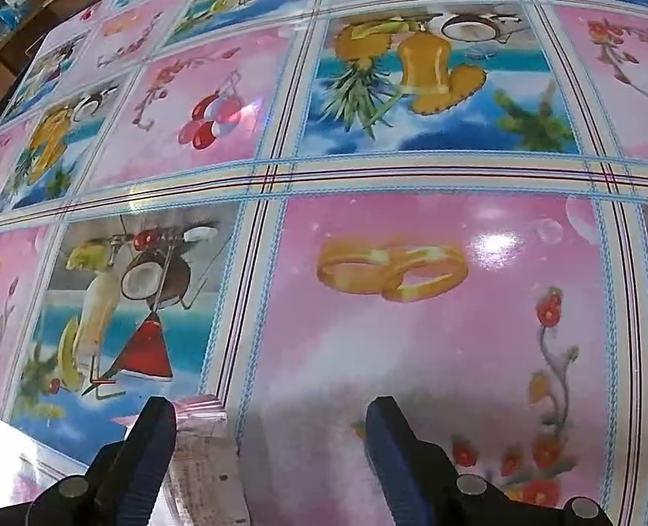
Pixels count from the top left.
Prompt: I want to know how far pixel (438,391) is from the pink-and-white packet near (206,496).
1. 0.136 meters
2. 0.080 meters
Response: 2

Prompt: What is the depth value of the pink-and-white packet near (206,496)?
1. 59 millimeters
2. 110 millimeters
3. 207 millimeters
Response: 2

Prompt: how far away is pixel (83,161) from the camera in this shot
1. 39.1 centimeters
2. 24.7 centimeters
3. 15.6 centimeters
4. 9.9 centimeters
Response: 2

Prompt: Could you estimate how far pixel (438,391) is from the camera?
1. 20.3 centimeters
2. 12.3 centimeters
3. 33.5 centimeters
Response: 2

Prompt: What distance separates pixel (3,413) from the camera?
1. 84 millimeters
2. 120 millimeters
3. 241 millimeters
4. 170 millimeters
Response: 4

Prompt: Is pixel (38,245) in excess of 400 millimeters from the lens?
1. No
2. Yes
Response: 1

